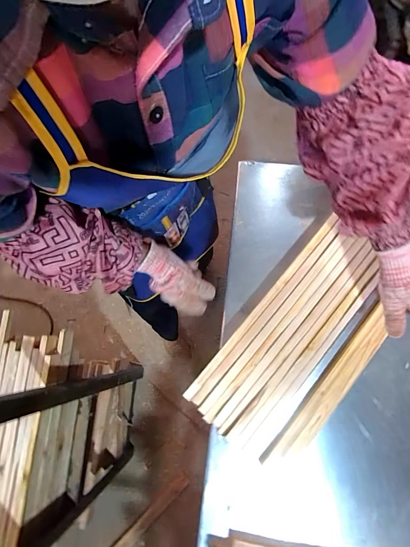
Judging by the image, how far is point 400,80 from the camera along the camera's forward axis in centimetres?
30.4

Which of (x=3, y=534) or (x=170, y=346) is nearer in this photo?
(x=3, y=534)

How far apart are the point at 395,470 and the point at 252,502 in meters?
0.235

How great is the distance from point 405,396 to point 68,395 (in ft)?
2.309

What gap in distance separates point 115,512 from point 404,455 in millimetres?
1045

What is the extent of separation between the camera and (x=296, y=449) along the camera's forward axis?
0.473 m

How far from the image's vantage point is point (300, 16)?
0.248 metres

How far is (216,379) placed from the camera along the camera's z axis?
0.486m

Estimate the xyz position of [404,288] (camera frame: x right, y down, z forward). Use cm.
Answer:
(27.2, 2.1, 40.3)

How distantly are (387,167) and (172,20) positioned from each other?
28.7cm

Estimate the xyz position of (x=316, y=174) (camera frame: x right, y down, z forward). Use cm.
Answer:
(14.8, -13.1, 39.2)

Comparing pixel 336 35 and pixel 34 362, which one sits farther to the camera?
pixel 34 362

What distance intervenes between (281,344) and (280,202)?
0.920 ft

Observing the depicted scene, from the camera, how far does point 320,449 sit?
50.2cm

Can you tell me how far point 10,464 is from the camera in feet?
2.038

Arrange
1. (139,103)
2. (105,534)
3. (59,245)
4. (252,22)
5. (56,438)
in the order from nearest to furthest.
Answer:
(139,103) < (252,22) < (59,245) < (56,438) < (105,534)

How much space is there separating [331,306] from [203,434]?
3.049 feet

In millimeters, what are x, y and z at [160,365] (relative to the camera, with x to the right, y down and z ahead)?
(-184, 381, 1229)

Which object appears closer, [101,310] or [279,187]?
[279,187]

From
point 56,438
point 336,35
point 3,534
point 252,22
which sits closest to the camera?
point 252,22

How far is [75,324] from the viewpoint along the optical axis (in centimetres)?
131.5

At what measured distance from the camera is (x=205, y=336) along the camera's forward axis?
123.8 cm

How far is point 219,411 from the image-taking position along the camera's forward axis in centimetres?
47.5
